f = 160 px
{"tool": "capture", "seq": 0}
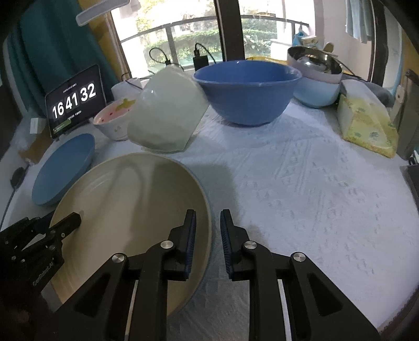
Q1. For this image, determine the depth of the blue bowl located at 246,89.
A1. 15.9 cm.

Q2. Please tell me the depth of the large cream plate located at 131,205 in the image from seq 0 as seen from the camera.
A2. 16.7 cm.

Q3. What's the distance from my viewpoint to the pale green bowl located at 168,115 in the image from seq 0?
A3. 15.7 cm.

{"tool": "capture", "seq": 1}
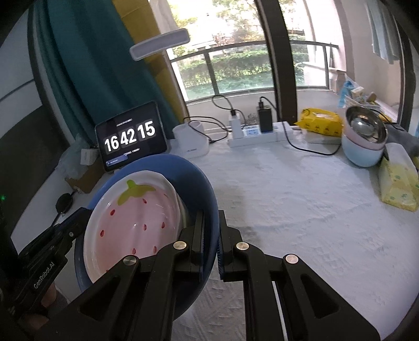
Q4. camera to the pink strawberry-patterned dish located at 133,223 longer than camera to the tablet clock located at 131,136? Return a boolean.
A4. False

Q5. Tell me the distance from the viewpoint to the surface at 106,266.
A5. 11.6 cm.

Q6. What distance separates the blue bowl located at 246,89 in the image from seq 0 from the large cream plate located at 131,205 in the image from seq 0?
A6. 18.4 cm.

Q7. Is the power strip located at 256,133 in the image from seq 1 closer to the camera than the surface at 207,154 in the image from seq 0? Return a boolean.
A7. False

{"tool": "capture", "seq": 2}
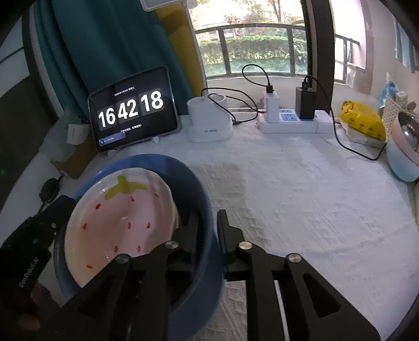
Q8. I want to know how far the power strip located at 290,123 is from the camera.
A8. 30.1 cm.

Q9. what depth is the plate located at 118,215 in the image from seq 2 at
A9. 15.2 cm.

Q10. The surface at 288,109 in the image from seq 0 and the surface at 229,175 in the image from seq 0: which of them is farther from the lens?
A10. The surface at 288,109 in the image from seq 0.

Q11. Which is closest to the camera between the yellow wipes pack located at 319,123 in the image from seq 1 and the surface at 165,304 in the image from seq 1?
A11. The surface at 165,304 in the image from seq 1.

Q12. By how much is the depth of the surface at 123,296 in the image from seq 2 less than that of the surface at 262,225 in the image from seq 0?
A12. 9.1 cm.

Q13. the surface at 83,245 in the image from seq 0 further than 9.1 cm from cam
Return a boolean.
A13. True

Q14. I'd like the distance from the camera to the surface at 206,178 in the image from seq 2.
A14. 26.8 cm.

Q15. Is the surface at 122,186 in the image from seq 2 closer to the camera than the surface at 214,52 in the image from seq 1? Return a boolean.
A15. True

